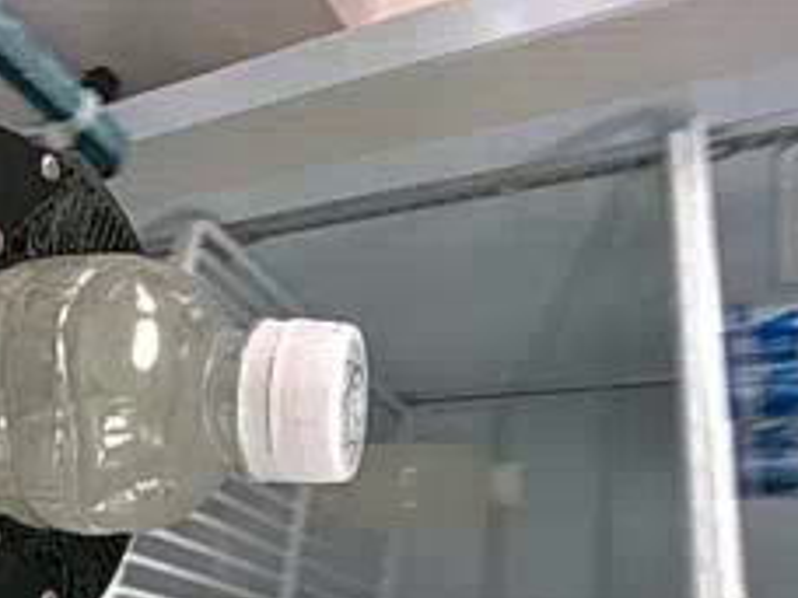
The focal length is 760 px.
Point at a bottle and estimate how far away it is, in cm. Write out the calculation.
Position in the image: (47, 393)
Edges: (61, 260), (61, 526)
Span in pixels = 526 - 260 = 266 px
Real span ≈ 4.7 cm
Depth = focal length · real span / span in pixels = 760 · 4.7 / 266 = 13.4 cm
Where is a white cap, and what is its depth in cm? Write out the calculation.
Position in the image: (306, 368)
Edges: (302, 319), (302, 480)
Span in pixels = 480 - 319 = 161 px
Real span ≈ 2.9 cm
Depth = focal length · real span / span in pixels = 760 · 2.9 / 161 = 13.7 cm
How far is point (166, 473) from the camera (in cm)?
13.9
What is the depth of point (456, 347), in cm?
61.7
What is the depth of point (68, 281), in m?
0.132
